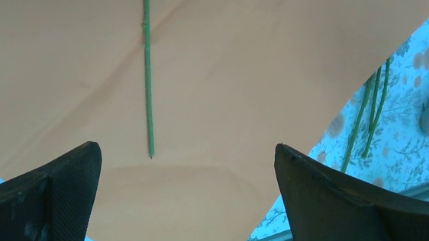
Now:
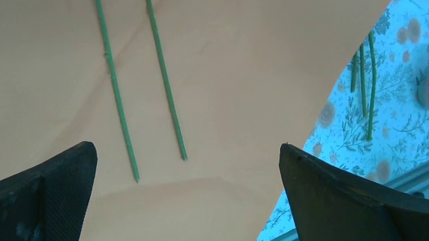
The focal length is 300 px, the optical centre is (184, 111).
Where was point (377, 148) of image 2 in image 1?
[375, 165]
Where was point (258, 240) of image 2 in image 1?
[252, 236]
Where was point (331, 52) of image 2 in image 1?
[352, 64]
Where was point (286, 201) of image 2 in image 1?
[282, 201]
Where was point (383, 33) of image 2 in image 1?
[402, 55]
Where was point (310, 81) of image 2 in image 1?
[328, 90]
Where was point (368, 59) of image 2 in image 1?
[383, 78]
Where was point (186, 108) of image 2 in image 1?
[210, 94]
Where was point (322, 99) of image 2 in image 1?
[337, 109]
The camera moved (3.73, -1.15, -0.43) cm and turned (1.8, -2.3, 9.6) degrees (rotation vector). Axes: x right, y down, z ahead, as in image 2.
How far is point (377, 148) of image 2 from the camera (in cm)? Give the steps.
In image 1: (375, 165)
Lens distortion: small
With the camera's turn undone = (375, 165) rotated by (-1.8, 2.3, -9.6) degrees = (401, 142)
Parallax in x = 401 - 377 = 24 px
Pixels from centre = 401 - 184 = 217 px
Depth = (focal length · move right - pixels from centre · move ahead) / parallax = (300 · 3.73 - 217 · (-0.43)) / 24 = (1119 - (-93.31)) / 24 = 1212.31 / 24 = 50.5 cm
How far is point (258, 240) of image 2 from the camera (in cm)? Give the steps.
In image 1: (252, 236)
Lens distortion: small
With the camera's turn undone = (252, 236) rotated by (-1.8, 2.3, -9.6) degrees = (287, 234)
Parallax in x = 287 - 258 = 29 px
Pixels from centre = 287 - 184 = 103 px
Depth = (focal length · move right - pixels from centre · move ahead) / parallax = (300 · 3.73 - 103 · (-0.43)) / 29 = (1119 - (-44.29)) / 29 = 1163.29 / 29 = 40.1 cm
